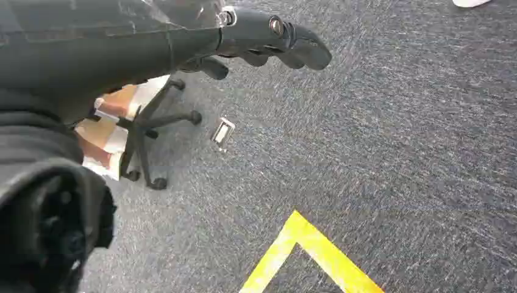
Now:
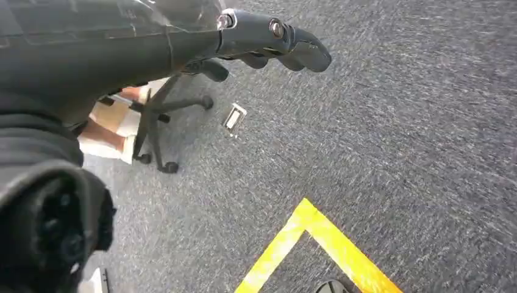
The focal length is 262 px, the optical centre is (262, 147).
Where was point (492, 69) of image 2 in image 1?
[466, 80]
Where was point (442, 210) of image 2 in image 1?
[429, 218]
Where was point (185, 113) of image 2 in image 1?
[173, 129]
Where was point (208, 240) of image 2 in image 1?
[199, 257]
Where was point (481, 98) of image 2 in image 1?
[458, 108]
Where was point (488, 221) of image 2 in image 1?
[472, 227]
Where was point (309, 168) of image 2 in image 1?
[298, 180]
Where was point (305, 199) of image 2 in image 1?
[295, 211]
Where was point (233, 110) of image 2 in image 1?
[221, 124]
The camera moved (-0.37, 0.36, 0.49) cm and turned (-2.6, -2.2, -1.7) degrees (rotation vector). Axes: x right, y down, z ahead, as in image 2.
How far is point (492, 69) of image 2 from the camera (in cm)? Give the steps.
Same point in image 1: (466, 80)
Lens distortion: small
Without the rotation = (466, 80) rotated by (2.6, 2.2, 1.7) degrees = (488, 71)
Disparity in x = 488 - 492 = -4 px, too small to triangulate
Depth ≈ 47.9 cm
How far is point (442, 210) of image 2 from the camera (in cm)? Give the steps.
Same point in image 1: (429, 218)
Lens distortion: small
Without the rotation = (429, 218) rotated by (2.6, 2.2, 1.7) degrees = (439, 212)
Disparity in x = 439 - 442 = -3 px, too small to triangulate
Depth ≈ 45.8 cm
